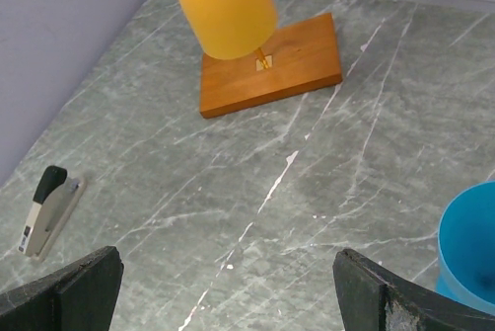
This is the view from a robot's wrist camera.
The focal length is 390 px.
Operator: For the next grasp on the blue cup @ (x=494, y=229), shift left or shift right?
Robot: right
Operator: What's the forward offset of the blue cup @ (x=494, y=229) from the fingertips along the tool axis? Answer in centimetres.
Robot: 9
